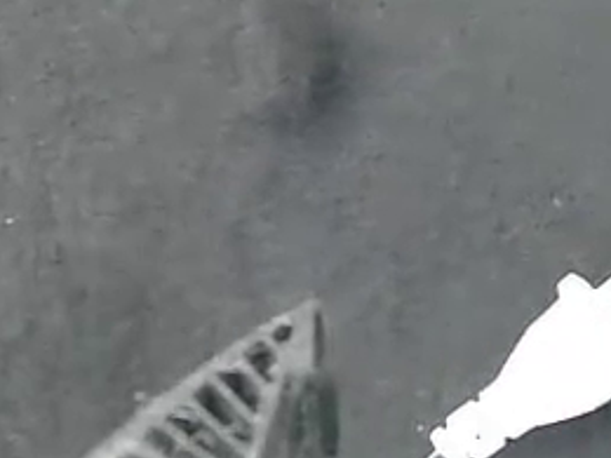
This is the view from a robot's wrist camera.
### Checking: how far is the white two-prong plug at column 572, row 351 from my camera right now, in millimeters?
190 millimeters.

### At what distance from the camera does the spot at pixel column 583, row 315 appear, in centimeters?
19.2 centimeters.

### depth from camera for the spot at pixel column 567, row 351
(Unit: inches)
7.5 inches.

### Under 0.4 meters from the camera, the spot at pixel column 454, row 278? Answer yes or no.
Yes.

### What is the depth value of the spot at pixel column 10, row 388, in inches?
8.3 inches.

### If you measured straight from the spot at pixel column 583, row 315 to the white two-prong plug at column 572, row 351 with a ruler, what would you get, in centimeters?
0.7 centimeters.

